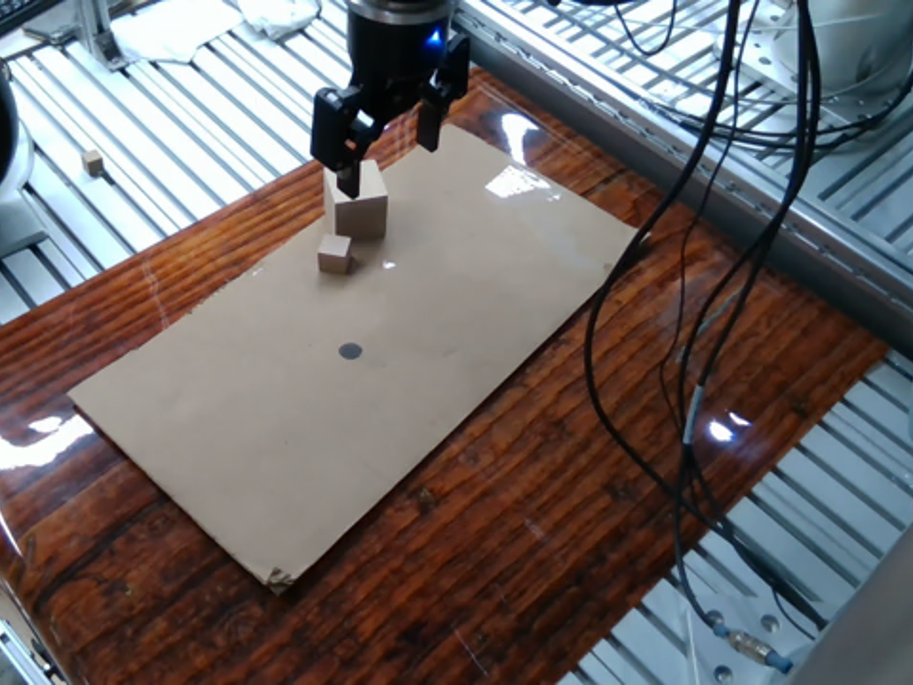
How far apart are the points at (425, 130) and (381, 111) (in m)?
0.096
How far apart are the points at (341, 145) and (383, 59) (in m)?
0.072
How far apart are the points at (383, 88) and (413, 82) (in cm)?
3.0
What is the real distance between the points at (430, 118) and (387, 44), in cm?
13.2
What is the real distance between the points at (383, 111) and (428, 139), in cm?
9.9
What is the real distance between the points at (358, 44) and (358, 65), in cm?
1.6
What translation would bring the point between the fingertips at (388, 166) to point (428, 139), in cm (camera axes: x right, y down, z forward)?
3.5, -2.5, 0.9
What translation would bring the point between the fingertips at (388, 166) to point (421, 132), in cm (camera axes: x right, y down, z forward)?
2.8, -3.2, 1.2
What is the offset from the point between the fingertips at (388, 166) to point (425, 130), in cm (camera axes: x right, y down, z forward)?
3.1, -3.2, 0.7
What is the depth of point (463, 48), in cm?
69.2
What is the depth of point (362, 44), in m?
0.625
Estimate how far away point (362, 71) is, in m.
0.641
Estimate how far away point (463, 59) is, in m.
0.701
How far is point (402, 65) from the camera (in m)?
0.626
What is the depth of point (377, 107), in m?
0.668
